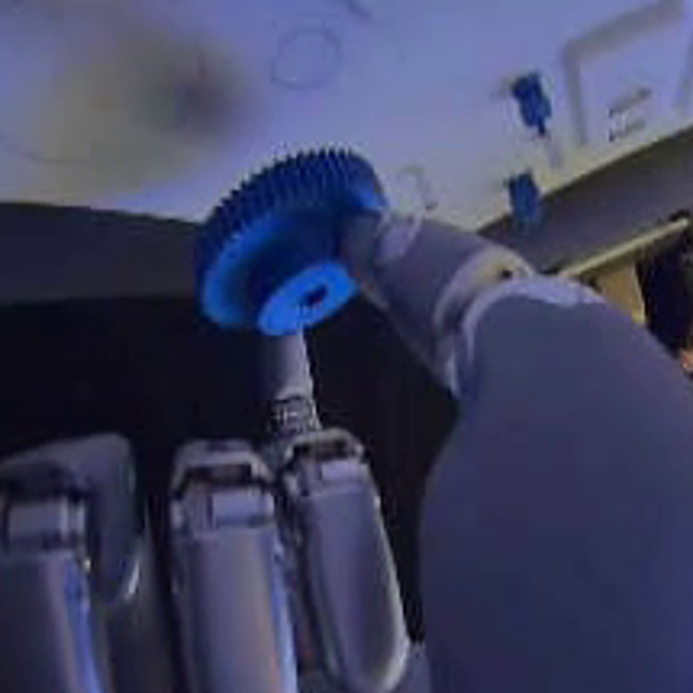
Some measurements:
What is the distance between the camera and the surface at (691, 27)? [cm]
Close to 13.2 cm.

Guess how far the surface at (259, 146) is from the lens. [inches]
The depth is 6.3 in.

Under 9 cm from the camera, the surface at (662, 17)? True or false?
False

